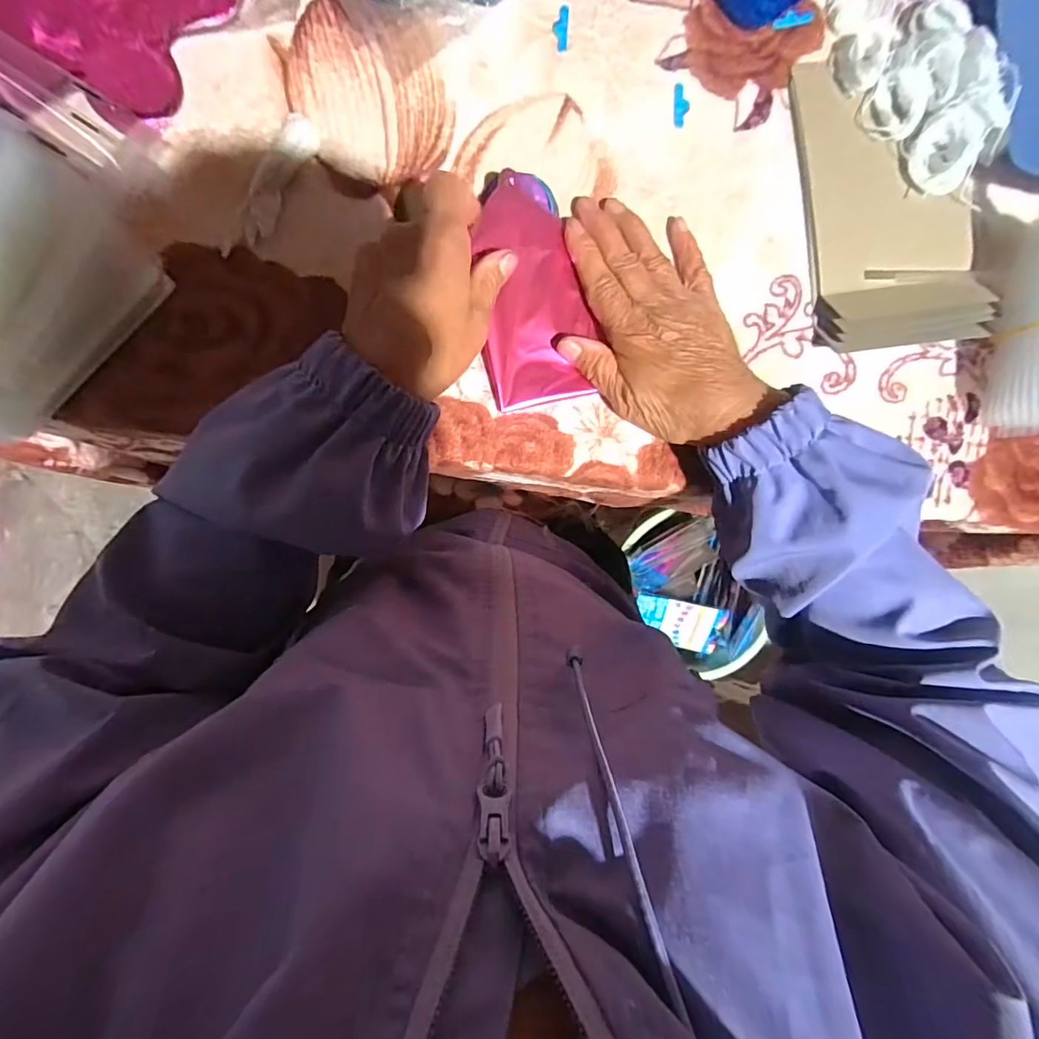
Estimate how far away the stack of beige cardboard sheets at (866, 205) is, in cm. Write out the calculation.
Endpoints: (819, 61), (853, 353)
Physical size: about 19.9 cm
Size in pixels = sqrt((853 - 819)^2 + (353 - 61)^2) = 294 px
Focal length: about 490 px
Depth = focal length * physical size / size in pixels = 490 * 19.9 / 294 = 33.2 cm
